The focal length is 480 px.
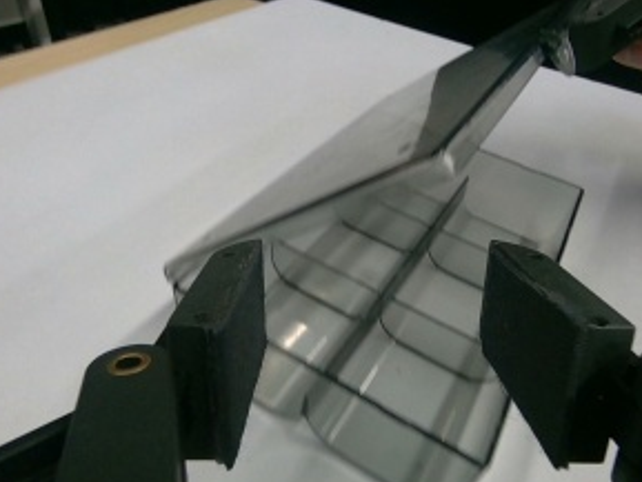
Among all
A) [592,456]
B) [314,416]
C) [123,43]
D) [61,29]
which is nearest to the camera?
[592,456]

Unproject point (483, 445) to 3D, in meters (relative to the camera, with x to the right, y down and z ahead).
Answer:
(0.066, 0.083, 0.192)

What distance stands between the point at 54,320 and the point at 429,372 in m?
0.170

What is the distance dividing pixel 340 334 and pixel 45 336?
0.427 ft

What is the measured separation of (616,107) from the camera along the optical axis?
0.457m

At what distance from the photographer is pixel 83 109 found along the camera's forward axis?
35.9 cm

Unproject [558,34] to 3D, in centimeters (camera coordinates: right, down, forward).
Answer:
(10.7, -9.3, 21.3)

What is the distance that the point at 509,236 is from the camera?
0.291 meters

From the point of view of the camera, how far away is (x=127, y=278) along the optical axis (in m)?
0.240

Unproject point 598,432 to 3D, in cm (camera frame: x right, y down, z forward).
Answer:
(4.2, 2.9, 7.2)

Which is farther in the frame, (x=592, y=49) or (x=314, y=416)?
(x=592, y=49)

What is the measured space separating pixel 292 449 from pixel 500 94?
6.24 inches

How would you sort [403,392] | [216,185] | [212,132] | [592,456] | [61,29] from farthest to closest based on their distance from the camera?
[61,29] → [212,132] → [216,185] → [403,392] → [592,456]

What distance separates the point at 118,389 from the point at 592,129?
455 millimetres

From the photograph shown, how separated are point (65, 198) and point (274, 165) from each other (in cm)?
12.8

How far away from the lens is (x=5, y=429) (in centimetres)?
18.0

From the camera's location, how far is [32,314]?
0.219m

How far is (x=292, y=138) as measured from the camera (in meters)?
0.355

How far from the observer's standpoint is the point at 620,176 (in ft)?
1.182

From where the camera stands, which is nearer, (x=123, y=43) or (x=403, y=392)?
(x=403, y=392)

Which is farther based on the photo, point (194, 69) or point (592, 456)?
point (194, 69)

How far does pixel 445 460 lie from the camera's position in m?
0.146

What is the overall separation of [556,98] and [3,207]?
0.460 metres
